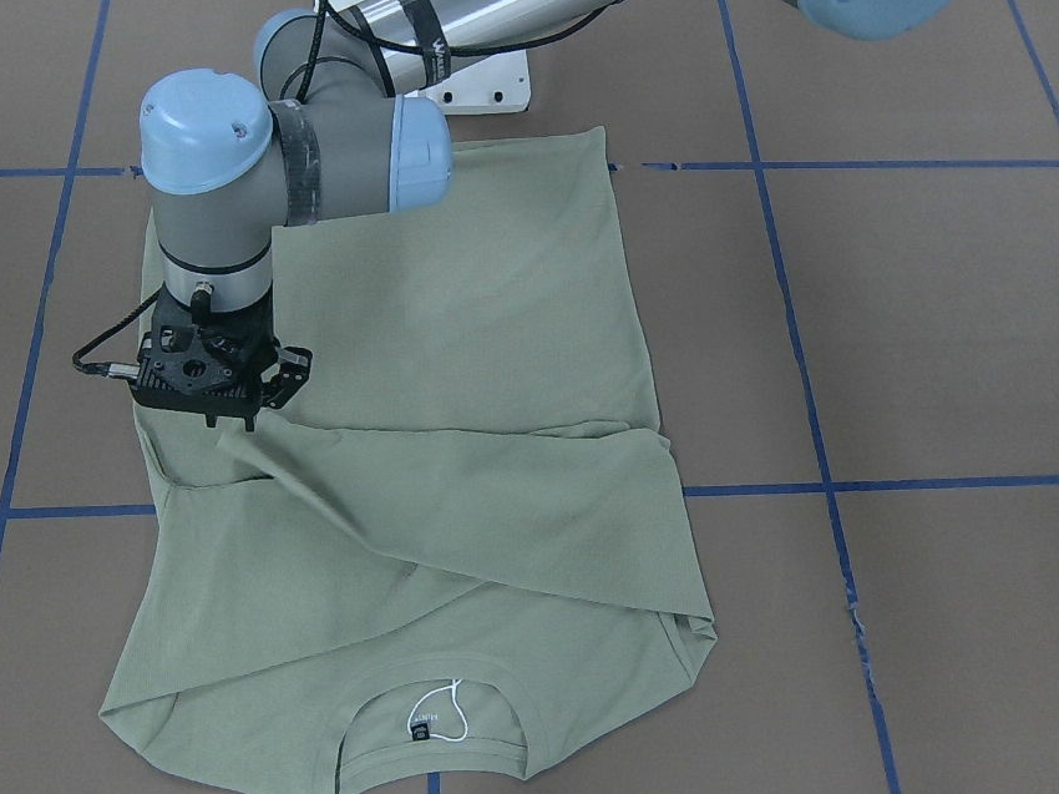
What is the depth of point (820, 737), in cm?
75.5
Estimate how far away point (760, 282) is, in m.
0.960
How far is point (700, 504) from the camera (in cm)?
84.5
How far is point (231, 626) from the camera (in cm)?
77.4
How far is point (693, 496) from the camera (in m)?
0.846
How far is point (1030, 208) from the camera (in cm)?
101.4
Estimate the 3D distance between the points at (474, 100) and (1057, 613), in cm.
81.5
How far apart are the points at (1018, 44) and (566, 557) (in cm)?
92.8
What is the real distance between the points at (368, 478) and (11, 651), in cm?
34.4
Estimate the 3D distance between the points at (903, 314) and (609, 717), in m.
0.551
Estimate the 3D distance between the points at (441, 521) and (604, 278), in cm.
32.6
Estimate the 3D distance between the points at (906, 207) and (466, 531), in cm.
64.9
